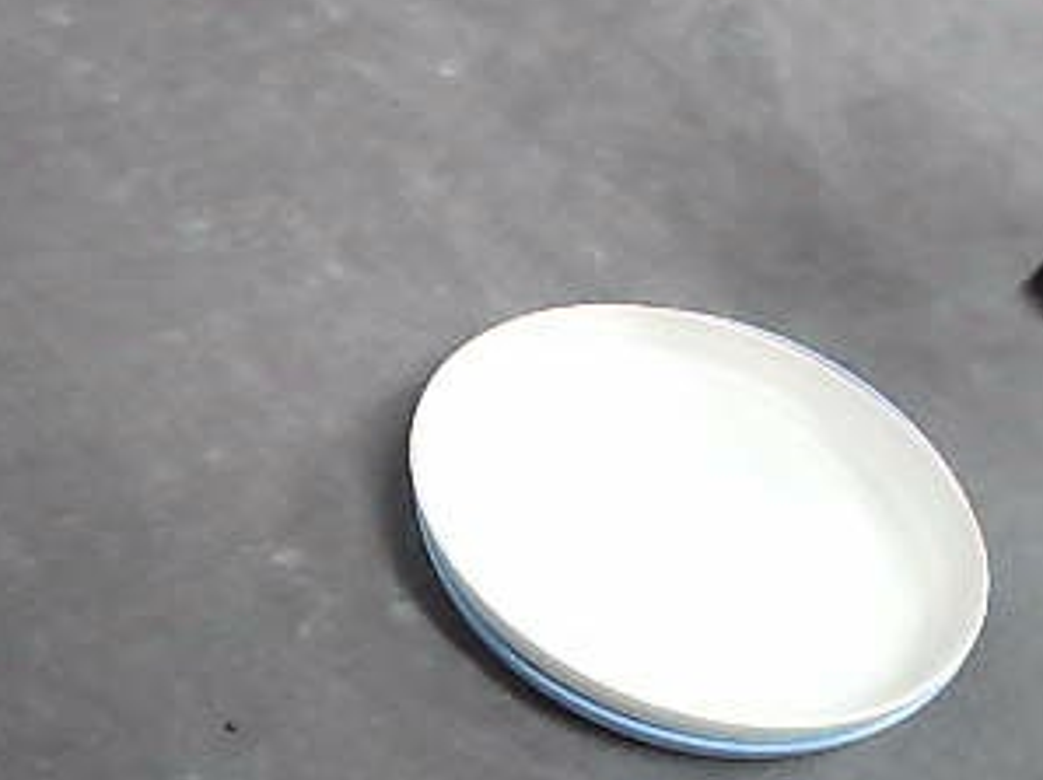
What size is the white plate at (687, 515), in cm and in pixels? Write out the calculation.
Actual size ~ 19.9 cm
Edge pixels: (412, 456), (984, 594)
Size in pixels = sqrt((984 - 412)**2 + (594 - 456)**2) = 588 px
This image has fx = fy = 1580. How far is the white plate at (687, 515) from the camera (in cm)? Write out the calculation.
Depth = focal length * actual size / size in pixels = 1580 * 19.9 / 588 = 53.5 cm
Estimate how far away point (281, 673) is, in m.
0.499
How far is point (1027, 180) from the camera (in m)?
0.760
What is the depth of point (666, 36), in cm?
79.5
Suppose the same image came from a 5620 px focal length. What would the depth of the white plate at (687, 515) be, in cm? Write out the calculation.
Depth = focal length * actual size / size in pixels = 5620 * 19.9 / 588 = 190.2 cm
